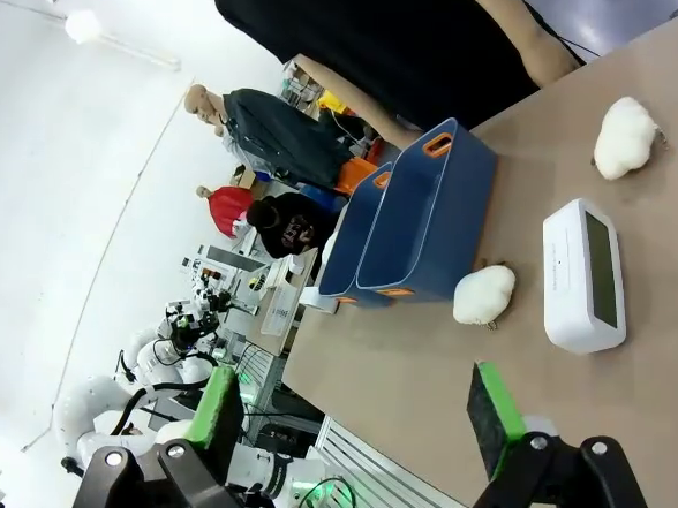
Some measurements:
Prompt: How far back from the lens is the point at (35, 61) in feet?
Response: approx. 12.7 ft

Prompt: Could you tell me how far apart the point at (278, 156) and the point at (66, 168) really are in feet?
Response: approx. 11.2 ft

Prompt: Give me the range from the camera to the point at (138, 225). [feet]
Response: approx. 14.7 ft

Prompt: At what distance from the camera does the point at (278, 156) appear in feet?
Response: approx. 7.3 ft

